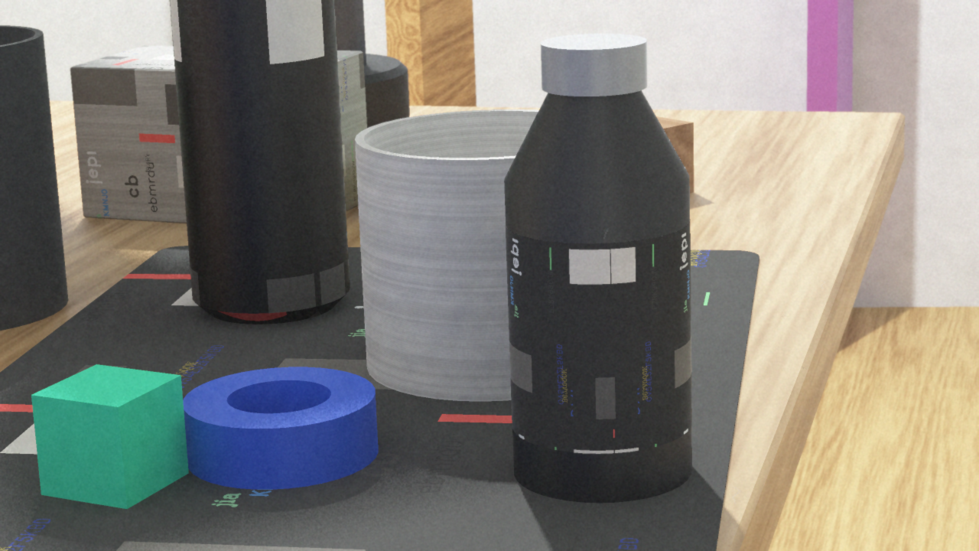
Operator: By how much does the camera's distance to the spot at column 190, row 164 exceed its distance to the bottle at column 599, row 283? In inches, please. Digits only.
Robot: 7.7
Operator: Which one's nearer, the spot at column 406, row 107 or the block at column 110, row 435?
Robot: block at column 110, row 435
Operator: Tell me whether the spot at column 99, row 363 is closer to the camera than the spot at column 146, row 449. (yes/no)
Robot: No.
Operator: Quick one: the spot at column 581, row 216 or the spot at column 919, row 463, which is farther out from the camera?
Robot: spot at column 919, row 463
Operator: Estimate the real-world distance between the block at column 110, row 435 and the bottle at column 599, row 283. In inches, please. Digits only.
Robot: 5.8
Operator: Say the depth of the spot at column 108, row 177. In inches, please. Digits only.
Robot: 36.7
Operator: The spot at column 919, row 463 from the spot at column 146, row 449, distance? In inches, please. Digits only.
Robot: 90.7
